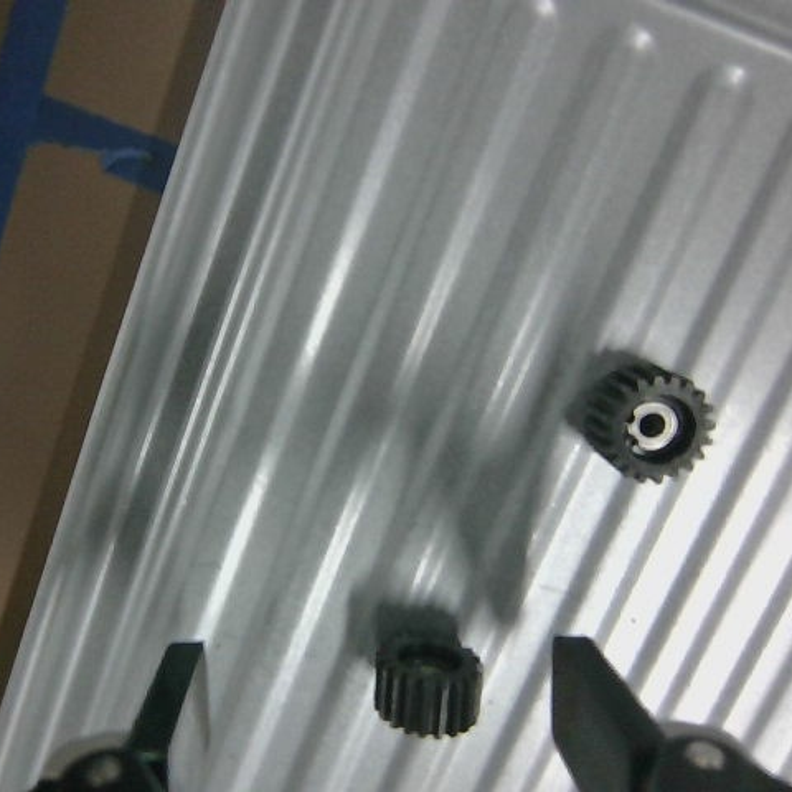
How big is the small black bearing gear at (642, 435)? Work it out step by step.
True size ≈ 2.1 cm
Edges: (627, 475), (667, 372)
Apparent size = √((667 - 627)² + (475 - 372)²) = 110 px
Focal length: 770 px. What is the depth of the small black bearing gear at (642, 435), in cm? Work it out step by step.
Distance from the camera = focal length × true size / apparent size = 770 × 2.1 / 110 = 14.7 cm
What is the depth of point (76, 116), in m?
0.149
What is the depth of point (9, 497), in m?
0.165
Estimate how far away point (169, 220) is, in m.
0.151
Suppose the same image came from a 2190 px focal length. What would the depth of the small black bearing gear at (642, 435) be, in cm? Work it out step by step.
Distance from the camera = focal length × true size / apparent size = 2190 × 2.1 / 110 = 41.8 cm
